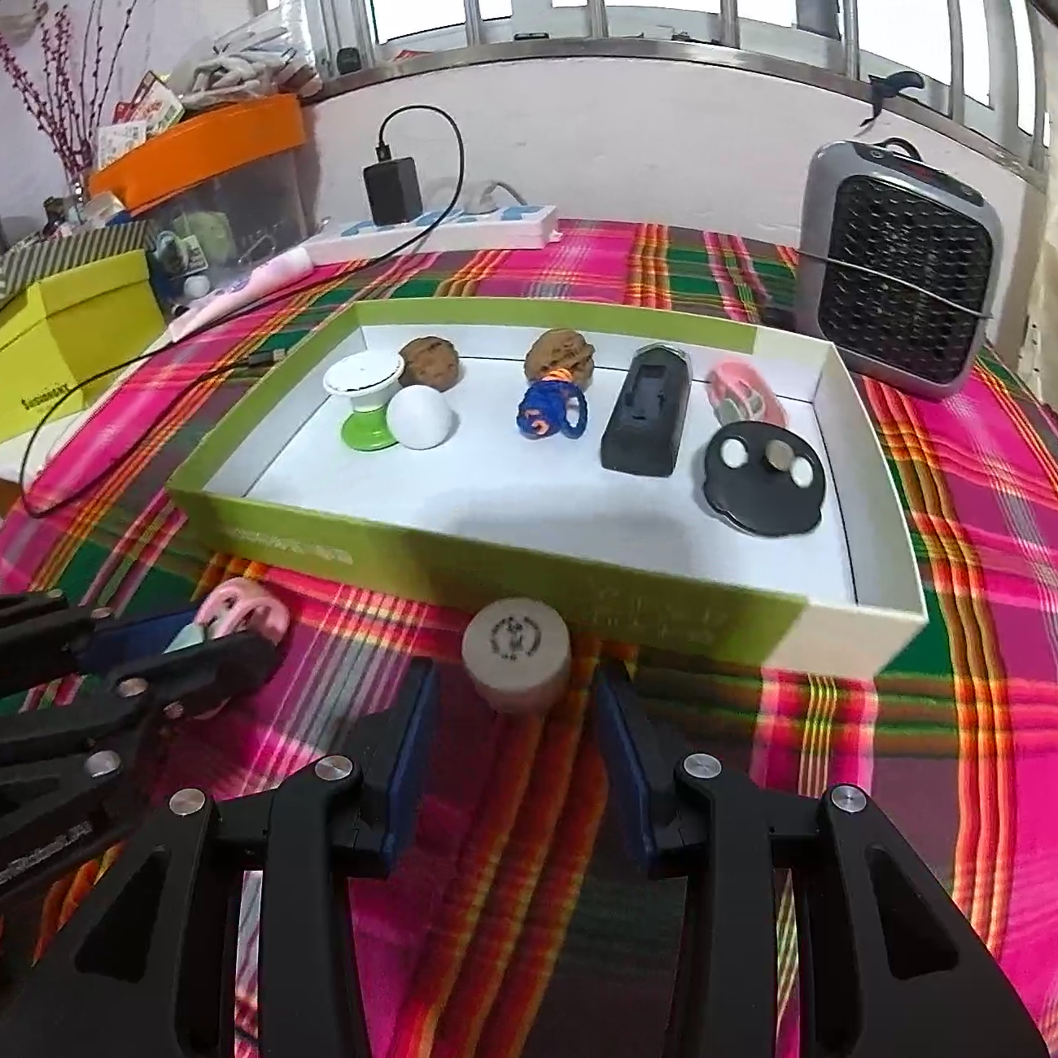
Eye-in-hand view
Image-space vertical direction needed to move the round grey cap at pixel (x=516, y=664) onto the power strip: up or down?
up

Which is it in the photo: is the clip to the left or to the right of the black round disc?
left

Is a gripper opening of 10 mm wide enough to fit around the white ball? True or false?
False

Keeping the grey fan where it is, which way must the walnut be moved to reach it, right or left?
right

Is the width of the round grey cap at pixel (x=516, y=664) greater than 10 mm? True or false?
True

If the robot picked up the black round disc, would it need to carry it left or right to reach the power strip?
left

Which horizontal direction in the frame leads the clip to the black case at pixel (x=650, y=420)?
right

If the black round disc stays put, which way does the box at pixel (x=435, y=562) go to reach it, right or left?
right

